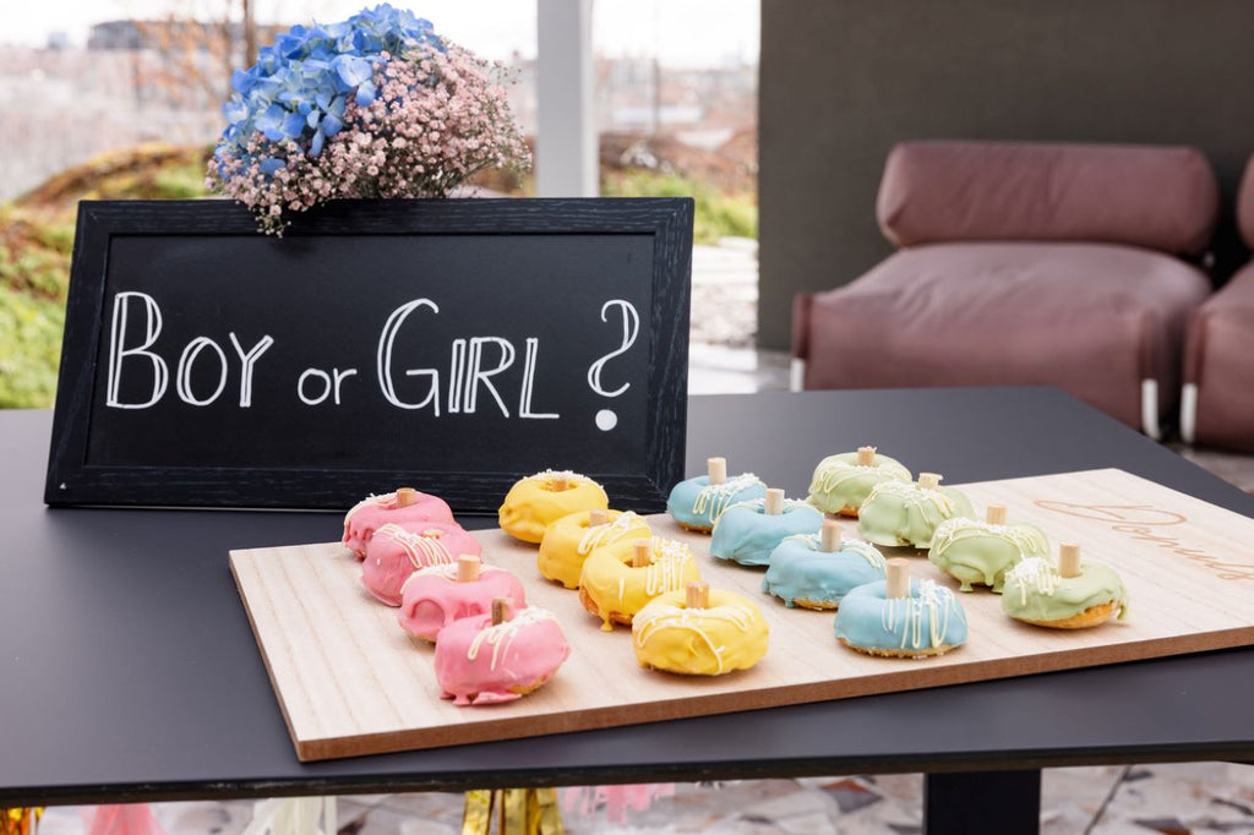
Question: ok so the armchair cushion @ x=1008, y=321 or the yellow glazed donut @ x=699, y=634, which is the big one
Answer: the armchair cushion

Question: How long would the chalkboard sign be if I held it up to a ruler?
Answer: 45 centimeters

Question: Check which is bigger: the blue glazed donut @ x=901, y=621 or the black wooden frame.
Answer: the black wooden frame

